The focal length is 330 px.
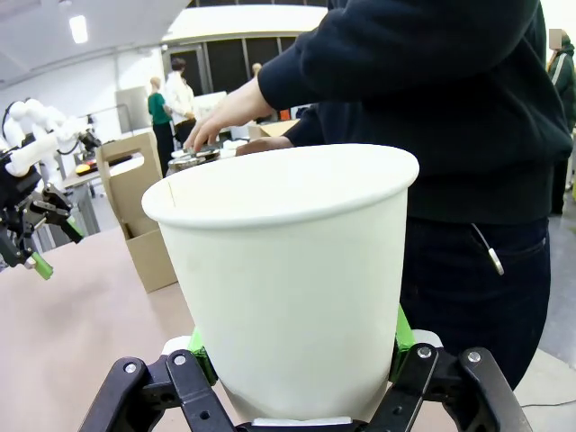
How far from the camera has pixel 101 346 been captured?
0.353 m

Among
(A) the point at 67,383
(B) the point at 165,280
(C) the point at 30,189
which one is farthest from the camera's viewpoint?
(B) the point at 165,280

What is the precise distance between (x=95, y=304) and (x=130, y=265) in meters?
0.123

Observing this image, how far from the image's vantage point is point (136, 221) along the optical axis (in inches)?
19.60

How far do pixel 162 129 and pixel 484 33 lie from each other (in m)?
4.607

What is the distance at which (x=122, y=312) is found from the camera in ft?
1.373

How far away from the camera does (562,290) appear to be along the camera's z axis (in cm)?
155.7

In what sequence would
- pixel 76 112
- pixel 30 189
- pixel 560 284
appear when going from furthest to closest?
pixel 76 112, pixel 560 284, pixel 30 189

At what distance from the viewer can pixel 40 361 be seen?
320mm

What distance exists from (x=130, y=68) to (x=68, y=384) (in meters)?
6.293

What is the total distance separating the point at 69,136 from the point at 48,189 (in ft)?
5.838

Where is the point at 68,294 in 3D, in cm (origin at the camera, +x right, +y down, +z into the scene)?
(-38.6, 12.4, 48.0)

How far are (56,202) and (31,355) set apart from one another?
0.229 meters

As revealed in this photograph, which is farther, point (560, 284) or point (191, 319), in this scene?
point (560, 284)

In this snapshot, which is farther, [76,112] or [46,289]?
[76,112]

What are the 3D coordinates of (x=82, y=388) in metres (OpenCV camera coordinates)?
(-0.230, 0.184, 0.283)

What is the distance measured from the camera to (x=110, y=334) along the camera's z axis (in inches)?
14.74

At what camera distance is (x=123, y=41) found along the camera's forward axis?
4.606 meters

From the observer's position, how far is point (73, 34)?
3.302 metres

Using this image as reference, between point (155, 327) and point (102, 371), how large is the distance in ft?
0.311

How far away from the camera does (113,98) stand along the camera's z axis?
5115mm

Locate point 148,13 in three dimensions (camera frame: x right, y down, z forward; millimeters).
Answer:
(-1920, -2920, 3585)

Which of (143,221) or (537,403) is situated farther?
(537,403)
